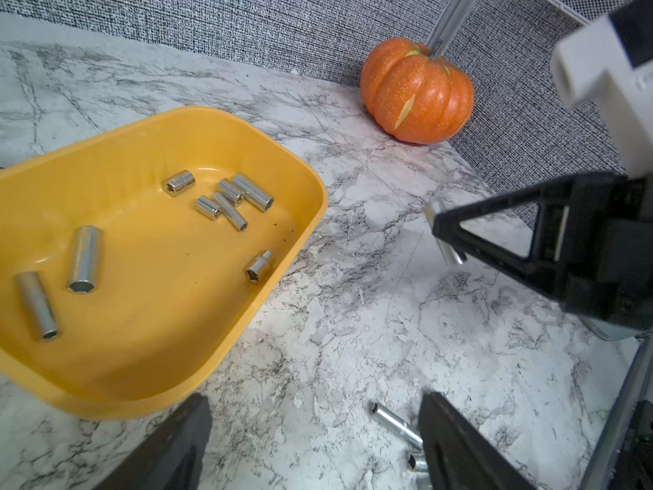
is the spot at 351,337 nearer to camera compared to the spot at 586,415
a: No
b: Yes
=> b: Yes
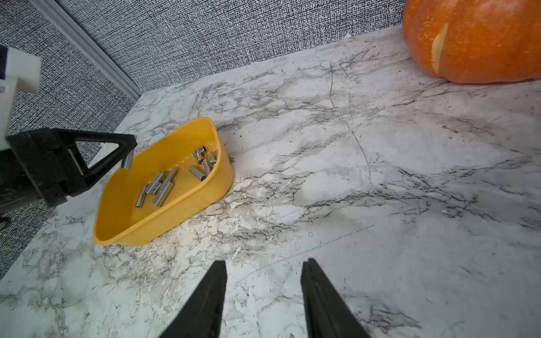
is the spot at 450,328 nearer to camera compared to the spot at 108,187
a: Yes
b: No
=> a: Yes
